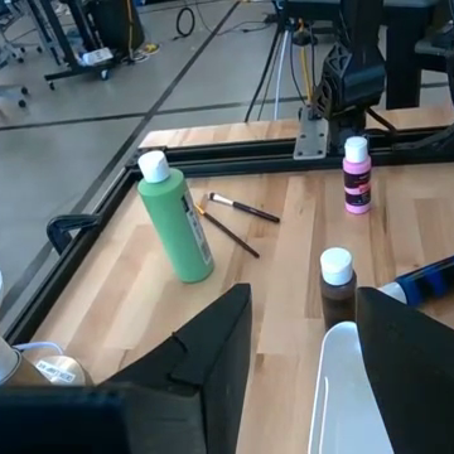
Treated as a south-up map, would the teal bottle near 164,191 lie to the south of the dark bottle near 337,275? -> yes
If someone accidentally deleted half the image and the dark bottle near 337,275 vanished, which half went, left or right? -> right
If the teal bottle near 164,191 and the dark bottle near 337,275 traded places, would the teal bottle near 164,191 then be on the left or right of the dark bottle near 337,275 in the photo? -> right
